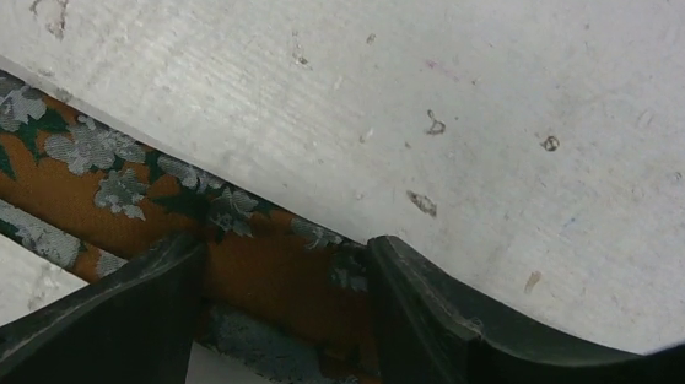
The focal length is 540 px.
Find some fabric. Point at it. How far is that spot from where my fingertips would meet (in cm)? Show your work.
Where the fingertips would meet: pixel (282, 243), depth: about 14.9 cm
Fabric: pixel (57, 179), depth: about 15.2 cm
Ahead = object depth - fingertip depth = 15.2 - 14.9 = 0.3 cm
Right of the fingertips: about -6.4 cm
Down from the fingertips: about -1.8 cm
Distance = sqrt(ahead^2 + right^2 + down^2) = sqrt(0.3^2 + (-6.4)^2 + (-1.8)^2) = 6.7 cm
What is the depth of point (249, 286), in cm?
15.5
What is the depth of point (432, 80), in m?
0.16
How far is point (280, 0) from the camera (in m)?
0.16
